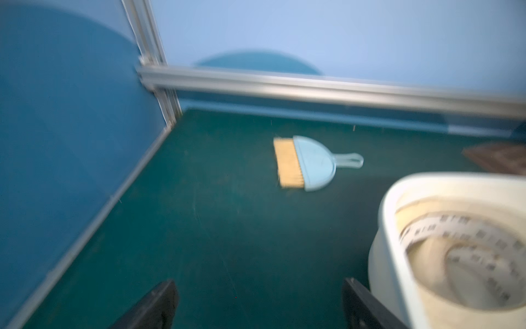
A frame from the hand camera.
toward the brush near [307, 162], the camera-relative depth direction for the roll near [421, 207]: farther
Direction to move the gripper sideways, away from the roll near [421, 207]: left.
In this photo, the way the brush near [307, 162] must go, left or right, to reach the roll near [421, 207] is right.
